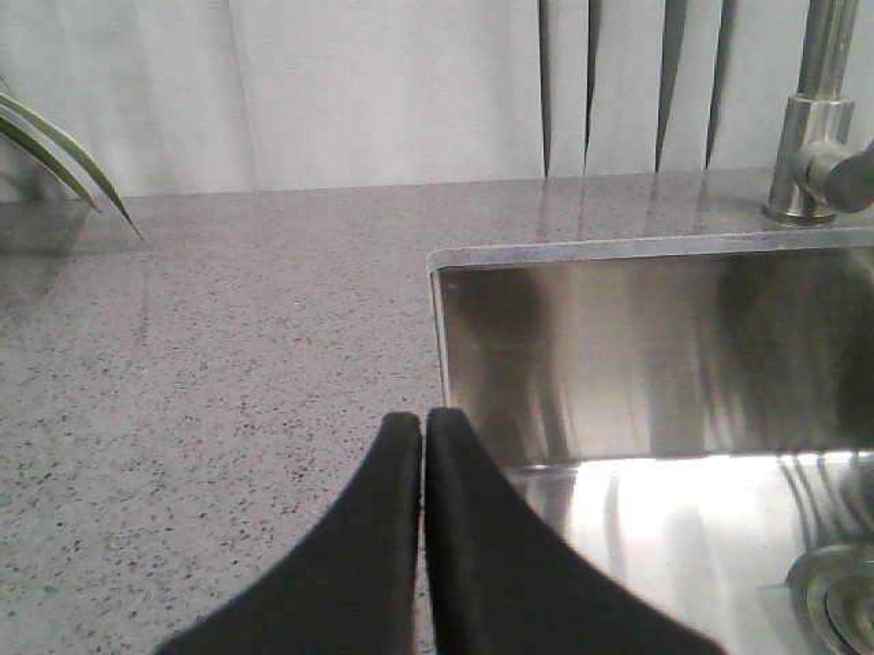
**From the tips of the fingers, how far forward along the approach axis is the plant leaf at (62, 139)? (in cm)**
35.3

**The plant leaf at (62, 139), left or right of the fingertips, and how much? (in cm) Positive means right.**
-23.1

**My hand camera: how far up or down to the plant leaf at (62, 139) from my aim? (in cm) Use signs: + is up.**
+1.0

